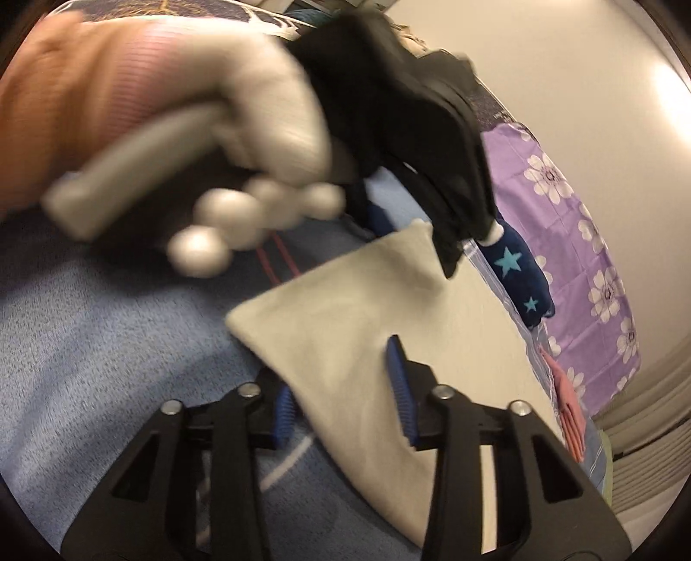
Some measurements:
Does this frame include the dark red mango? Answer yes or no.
No.

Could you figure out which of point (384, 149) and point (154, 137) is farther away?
Point (384, 149).

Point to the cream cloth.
(359, 328)

